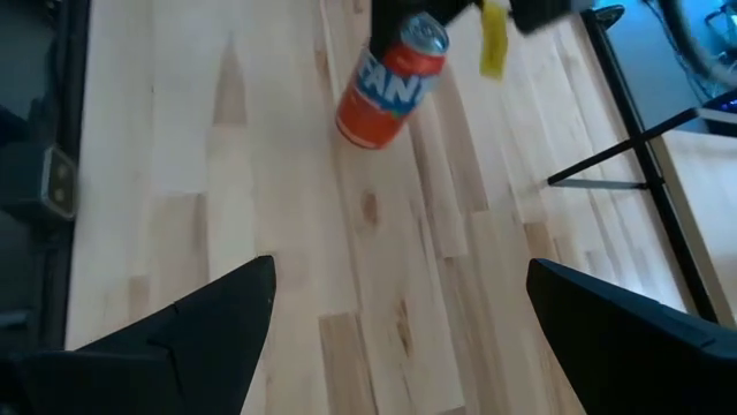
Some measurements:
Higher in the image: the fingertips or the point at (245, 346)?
the fingertips
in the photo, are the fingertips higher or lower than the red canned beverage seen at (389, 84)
lower
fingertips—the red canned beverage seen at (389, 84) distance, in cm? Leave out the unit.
22.7
